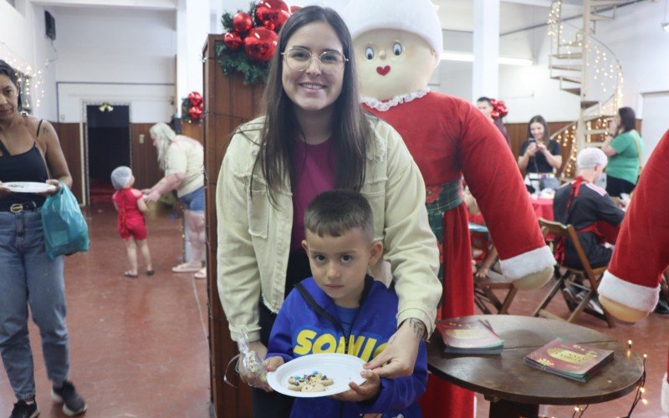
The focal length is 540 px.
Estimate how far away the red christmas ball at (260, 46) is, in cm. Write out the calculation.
Opposite edges: (260, 26), (260, 62)
Physical span ≈ 14.4 cm
Apparent span = 62 - 26 = 36 px
Distance from the camera = focal length * physical span / apparent span = 540 * 14.4 / 36 = 216.0 cm
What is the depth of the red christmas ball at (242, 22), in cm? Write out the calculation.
Opposite edges: (242, 11), (242, 35)
Physical span ≈ 9.4 cm
Apparent span = 35 - 11 = 24 px
Distance from the camera = focal length * physical span / apparent span = 540 * 9.4 / 24 = 211.5 cm
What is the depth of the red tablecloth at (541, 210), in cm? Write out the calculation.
Opposite edges: (545, 198), (545, 219)
Physical span ≈ 19.3 cm
Apparent span = 219 - 198 = 21 px
Distance from the camera = focal length * physical span / apparent span = 540 * 19.3 / 21 = 496.3 cm
